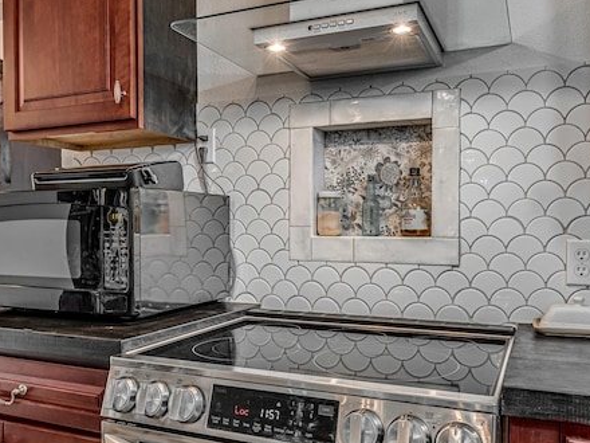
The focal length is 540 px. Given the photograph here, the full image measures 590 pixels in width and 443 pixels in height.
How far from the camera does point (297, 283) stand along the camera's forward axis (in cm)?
174

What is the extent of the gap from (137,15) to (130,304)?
0.85 metres

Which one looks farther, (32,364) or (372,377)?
(32,364)

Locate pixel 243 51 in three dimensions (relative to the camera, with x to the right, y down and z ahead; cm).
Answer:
(-15, -48, 159)

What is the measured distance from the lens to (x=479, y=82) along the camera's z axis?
4.97ft

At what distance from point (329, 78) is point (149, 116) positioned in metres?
0.56

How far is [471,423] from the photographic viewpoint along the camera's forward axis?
863 millimetres

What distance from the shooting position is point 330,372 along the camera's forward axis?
1.07 m

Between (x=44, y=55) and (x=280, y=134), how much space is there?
782 millimetres

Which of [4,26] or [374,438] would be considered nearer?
[374,438]

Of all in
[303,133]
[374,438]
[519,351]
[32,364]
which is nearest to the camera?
[374,438]

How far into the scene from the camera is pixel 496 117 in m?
1.49

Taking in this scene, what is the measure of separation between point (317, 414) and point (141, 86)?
1127 millimetres

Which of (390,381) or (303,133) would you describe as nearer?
(390,381)

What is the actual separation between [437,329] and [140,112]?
1070 mm

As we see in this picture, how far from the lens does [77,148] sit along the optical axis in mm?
2145

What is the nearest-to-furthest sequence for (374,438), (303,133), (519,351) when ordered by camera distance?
(374,438)
(519,351)
(303,133)

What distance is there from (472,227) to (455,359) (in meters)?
0.46

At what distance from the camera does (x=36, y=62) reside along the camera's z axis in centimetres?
180

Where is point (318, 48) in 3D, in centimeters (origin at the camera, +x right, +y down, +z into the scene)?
(6, -44, 143)

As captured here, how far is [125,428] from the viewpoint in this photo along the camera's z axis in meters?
1.17

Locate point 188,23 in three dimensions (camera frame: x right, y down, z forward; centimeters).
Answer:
(-26, -48, 138)

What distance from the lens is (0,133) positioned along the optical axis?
132 inches
